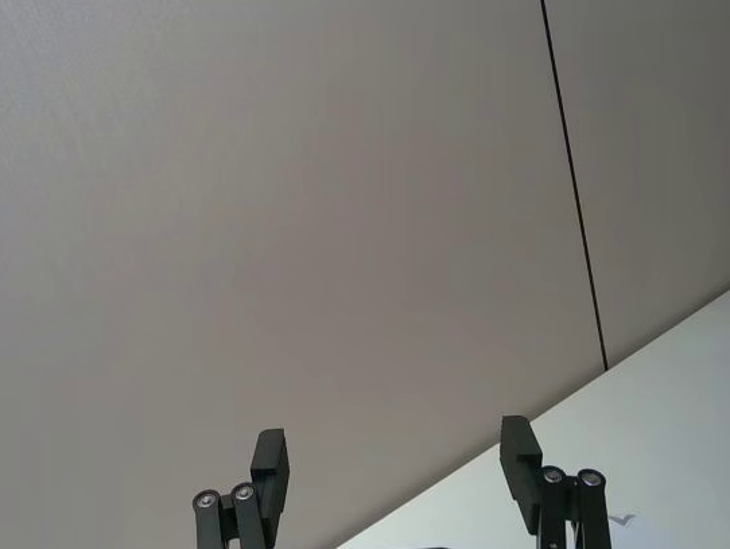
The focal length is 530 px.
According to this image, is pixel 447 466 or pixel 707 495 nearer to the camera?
pixel 707 495

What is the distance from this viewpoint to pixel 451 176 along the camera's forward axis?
442 mm

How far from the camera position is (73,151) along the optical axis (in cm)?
31.5

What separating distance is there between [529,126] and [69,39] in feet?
1.18

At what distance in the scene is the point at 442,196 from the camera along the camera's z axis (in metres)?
0.44

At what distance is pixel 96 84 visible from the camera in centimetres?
31.4

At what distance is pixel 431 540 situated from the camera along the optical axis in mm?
354

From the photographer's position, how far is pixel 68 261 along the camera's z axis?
12.74 inches

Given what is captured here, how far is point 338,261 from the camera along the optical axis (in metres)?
0.41

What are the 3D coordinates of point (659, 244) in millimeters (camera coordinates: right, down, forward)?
(326, -33, 585)

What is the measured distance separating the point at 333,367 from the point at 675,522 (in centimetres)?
25.1

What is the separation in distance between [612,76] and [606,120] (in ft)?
0.14

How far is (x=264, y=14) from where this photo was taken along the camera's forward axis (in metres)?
0.35

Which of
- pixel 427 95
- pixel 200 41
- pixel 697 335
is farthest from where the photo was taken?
pixel 697 335

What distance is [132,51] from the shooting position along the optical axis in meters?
0.32

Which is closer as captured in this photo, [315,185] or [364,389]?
[315,185]

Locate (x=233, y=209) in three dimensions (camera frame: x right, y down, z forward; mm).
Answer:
(-90, -45, 365)

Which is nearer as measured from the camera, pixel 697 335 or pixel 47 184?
pixel 47 184

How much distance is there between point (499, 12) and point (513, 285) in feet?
0.77

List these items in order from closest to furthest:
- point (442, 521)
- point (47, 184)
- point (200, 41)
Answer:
point (47, 184)
point (200, 41)
point (442, 521)

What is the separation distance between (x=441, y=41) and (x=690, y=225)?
1.279 ft

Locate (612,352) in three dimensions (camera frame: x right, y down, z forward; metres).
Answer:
(0.269, 0.085, 0.576)

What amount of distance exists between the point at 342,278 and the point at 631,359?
0.895ft
